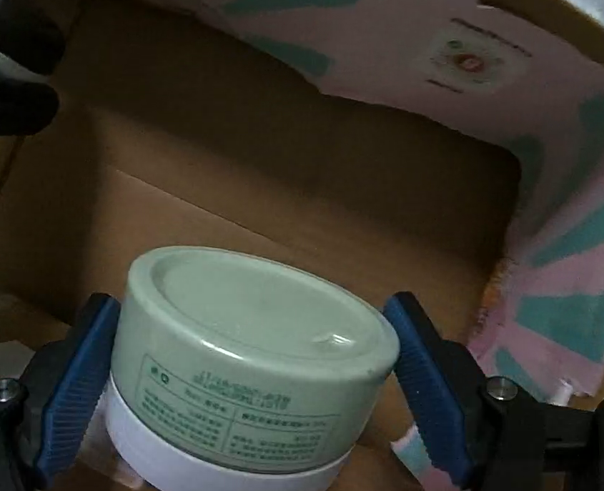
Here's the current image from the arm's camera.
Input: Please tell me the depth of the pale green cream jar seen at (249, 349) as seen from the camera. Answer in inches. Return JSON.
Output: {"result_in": 3.1}
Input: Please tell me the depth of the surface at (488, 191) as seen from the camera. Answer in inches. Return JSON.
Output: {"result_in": 6.9}
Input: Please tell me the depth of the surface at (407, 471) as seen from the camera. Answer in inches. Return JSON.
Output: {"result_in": 6.0}
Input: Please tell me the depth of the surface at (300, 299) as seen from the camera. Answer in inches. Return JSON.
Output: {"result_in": 4.4}
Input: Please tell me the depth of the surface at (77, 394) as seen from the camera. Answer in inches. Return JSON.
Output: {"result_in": 3.1}
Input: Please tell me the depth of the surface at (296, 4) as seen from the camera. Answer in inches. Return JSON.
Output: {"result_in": 4.8}
